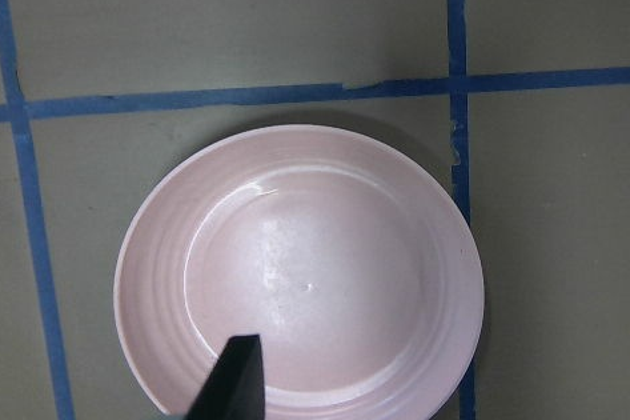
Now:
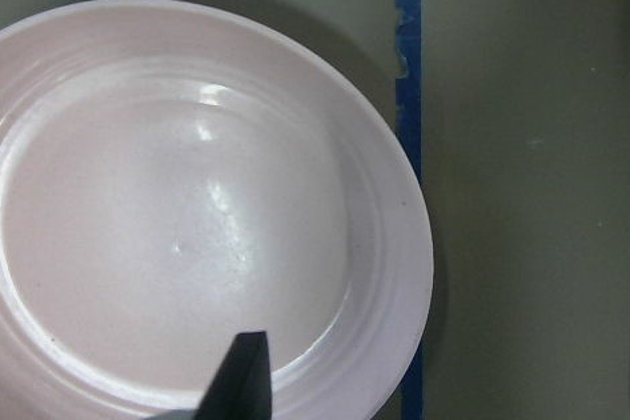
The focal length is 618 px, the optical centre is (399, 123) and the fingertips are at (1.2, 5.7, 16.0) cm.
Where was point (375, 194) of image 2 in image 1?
[440, 245]
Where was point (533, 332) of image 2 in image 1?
[552, 344]
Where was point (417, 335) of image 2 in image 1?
[472, 346]
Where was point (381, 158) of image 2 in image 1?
[445, 219]
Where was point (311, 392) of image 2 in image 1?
[396, 391]
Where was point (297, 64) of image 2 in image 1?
[388, 159]
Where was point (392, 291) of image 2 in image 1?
[454, 314]
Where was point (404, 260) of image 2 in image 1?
[462, 292]
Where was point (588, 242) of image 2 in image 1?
[587, 275]
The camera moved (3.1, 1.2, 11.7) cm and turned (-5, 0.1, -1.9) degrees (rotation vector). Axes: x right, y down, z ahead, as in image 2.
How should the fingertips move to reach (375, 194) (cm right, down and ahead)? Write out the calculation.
Same point in image 1: (440, 245)
Lens distortion: small
With the camera's turn undone = (440, 245) rotated by (5, -0.1, 1.9) degrees = (435, 191)
Shift in x = 435 − 375 = 60 px
Pixels from centre = 435 − 399 = 36 px
Depth = (focal length × move right − pixels from centre × move ahead) ÷ shift = (618 × 3.1 − 36 × 11.7) ÷ 60 = (1915.8 − 421.2) ÷ 60 = 1494.6 ÷ 60 = 24.9 cm
Right of the camera = (x − centre x) × depth ÷ focal length = (375 − 399) × 24.9 ÷ 618 = -1.0 cm
Down from the camera = (y − centre y) × depth ÷ focal length = (194 − 123) × 24.9 ÷ 618 = 2.9 cm
From the fingertips = (right, down, depth) − fingertips = (-1.0, 2.9, 24.9) − (1.2, 5.7, 16.0) = (-2.2, -2.8, 8.9) cm
Between the fingers? no
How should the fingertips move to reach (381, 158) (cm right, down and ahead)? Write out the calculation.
Same point in image 1: (445, 219)
Lens distortion: small
With the camera's turn undone = (445, 219) rotated by (5, -0.1, 1.9) degrees = (441, 166)
Shift in x = 441 − 381 = 60 px
Pixels from centre = 441 − 399 = 42 px
Depth = (focal length × move right − pixels from centre × move ahead) ÷ shift = (618 × 3.1 − 42 × 11.7) ÷ 60 = (1915.8 − 491.4) ÷ 60 = 1424.4 ÷ 60 = 23.7 cm
Right of the camera = (x − centre x) × depth ÷ focal length = (381 − 399) × 23.7 ÷ 618 = -0.7 cm
Down from the camera = (y − centre y) × depth ÷ focal length = (158 − 123) × 23.7 ÷ 618 = 1.3 cm
From the fingertips = (right, down, depth) − fingertips = (-0.7, 1.3, 23.7) − (1.2, 5.7, 16.0) = (-1.9, -4.4, 7.7) cm
Between the fingers? no
